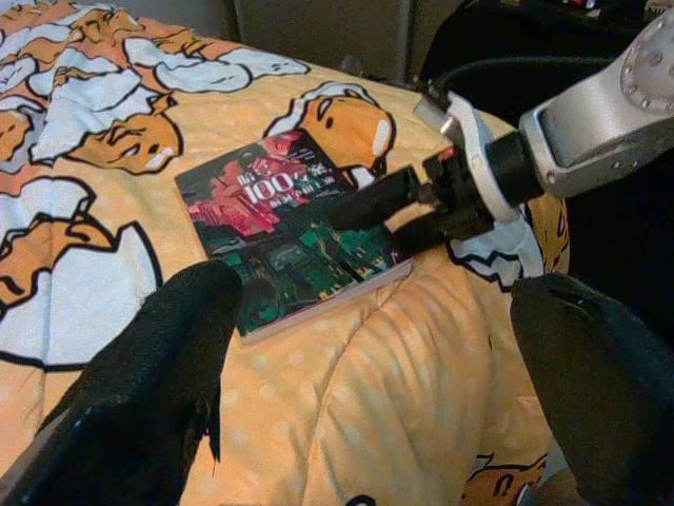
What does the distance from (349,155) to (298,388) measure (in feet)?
0.795

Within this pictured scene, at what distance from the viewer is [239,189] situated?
387mm

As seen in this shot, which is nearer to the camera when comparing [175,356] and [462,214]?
[175,356]

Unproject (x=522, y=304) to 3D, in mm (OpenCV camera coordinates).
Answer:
(41, 11, 96)

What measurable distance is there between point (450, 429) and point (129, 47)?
675 mm

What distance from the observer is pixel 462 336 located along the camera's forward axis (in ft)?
1.047

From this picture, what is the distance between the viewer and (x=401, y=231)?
335 millimetres

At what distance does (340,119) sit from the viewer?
46.1cm

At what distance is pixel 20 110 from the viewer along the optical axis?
530mm

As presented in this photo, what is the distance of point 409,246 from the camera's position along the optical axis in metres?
0.331

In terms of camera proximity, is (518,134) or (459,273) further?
(459,273)

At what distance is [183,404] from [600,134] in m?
0.242

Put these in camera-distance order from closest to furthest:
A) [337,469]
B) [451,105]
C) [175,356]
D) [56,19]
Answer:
[175,356]
[337,469]
[451,105]
[56,19]

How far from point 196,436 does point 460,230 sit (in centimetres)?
25.1

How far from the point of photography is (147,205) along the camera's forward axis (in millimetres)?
380

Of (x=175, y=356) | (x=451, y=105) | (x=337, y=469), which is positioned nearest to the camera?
(x=175, y=356)

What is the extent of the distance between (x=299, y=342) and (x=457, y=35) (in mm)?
781

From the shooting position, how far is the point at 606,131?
0.224m

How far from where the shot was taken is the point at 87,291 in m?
0.319

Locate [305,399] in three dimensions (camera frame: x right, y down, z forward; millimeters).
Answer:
(-21, 87, 257)

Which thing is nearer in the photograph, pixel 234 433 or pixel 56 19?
pixel 234 433

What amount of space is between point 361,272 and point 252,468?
0.151m

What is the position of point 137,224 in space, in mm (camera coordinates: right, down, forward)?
(-173, -25, 364)
